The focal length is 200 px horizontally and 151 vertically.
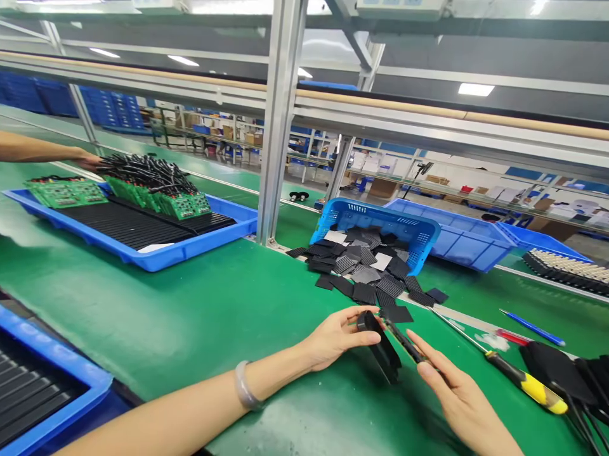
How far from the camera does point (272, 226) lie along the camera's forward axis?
2.009 feet

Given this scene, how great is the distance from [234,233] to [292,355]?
18.02 inches

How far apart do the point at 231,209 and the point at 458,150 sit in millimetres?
813

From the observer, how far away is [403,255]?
0.616 meters

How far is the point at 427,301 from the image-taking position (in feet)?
1.554

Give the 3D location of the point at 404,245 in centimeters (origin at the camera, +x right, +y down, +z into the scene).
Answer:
(33.6, 7.8, 63.2)

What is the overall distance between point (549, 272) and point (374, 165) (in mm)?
3541

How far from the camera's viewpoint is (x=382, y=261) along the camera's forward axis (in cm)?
57.2

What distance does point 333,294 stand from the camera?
471 millimetres

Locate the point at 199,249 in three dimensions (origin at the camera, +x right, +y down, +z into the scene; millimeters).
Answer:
(-257, 71, 550)

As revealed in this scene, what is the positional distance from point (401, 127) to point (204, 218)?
0.667 m

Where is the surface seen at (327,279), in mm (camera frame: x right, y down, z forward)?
(61, 178, 517)

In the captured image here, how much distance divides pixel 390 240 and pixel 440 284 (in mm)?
235

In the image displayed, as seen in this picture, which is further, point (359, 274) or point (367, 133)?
point (367, 133)

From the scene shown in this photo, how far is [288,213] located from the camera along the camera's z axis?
3.485 feet

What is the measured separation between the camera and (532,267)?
74.5cm

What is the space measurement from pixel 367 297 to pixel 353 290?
1.57 inches

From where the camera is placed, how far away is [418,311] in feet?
1.438

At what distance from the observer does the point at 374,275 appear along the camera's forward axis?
535 millimetres
